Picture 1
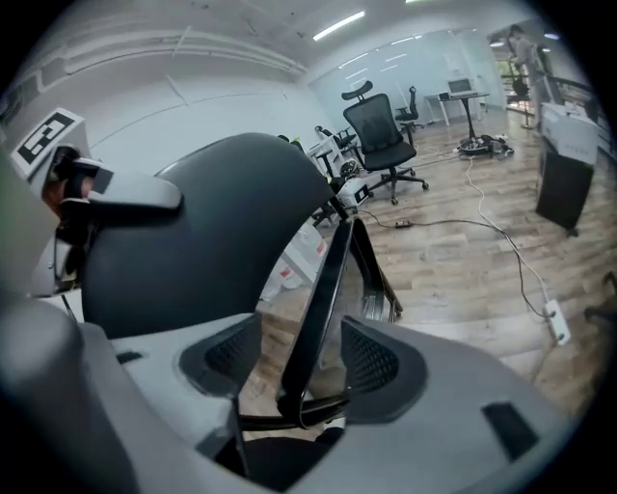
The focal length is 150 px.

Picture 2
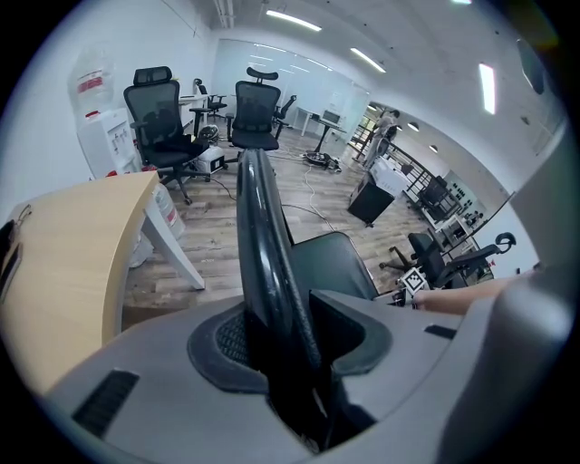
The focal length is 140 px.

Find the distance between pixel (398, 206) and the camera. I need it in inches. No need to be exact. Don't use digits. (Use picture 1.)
Fifty inches
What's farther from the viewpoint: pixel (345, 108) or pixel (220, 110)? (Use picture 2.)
Pixel (345, 108)
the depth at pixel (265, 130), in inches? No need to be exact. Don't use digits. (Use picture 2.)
Sixty-two inches
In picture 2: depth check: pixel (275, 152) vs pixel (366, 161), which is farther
Pixel (366, 161)
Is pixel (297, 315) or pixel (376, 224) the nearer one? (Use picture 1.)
Pixel (297, 315)
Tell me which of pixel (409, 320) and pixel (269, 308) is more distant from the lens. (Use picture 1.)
Pixel (269, 308)
